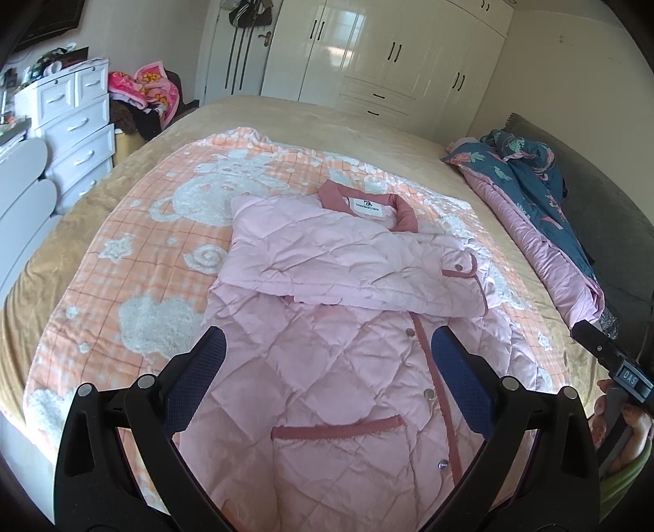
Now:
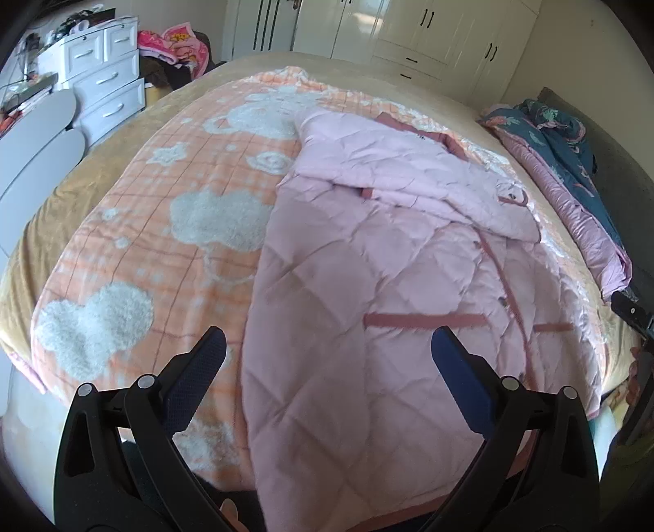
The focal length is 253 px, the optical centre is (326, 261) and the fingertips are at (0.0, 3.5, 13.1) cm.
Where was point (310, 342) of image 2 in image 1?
[223, 454]
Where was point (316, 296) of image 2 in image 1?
[229, 415]
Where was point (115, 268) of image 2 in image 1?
[81, 372]
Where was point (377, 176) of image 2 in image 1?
[295, 285]
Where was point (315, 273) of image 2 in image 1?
[229, 396]
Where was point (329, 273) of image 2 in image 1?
[241, 395]
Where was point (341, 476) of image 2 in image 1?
out of view
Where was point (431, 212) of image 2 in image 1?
[360, 306]
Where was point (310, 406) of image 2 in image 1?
[223, 499]
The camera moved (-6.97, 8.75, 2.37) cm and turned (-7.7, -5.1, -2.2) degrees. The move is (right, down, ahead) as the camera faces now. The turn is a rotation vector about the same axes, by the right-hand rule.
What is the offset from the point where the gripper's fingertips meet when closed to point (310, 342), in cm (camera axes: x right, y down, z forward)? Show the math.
Same point in image 1: (223, 454)
Lens distortion: too large to triangulate
Depth ~ 16.3 cm
Right of the camera ~ -1.1 cm
Down from the camera ~ 5.5 cm
Offset = (right, down, depth) - fingertips = (-1.1, 5.5, 16.3) - (0.0, 3.5, 13.1) = (-1.1, 2.0, 3.2) cm
Would closing now pinch that exact spot? no
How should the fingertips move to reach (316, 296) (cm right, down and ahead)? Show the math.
Same point in image 1: (229, 415)
Lens distortion: too large to triangulate
Depth ~ 18.9 cm
Right of the camera = (x - centre x) * depth / focal length = (316 - 326) * 18.9 / 253 = -0.7 cm
Down from the camera = (y - centre y) * depth / focal length = (296 - 261) * 18.9 / 253 = 2.6 cm
Offset = (right, down, depth) - fingertips = (-0.7, 2.6, 18.9) - (0.0, 3.5, 13.1) = (-0.7, -0.9, 5.8) cm
Would closing now pinch that exact spot? no
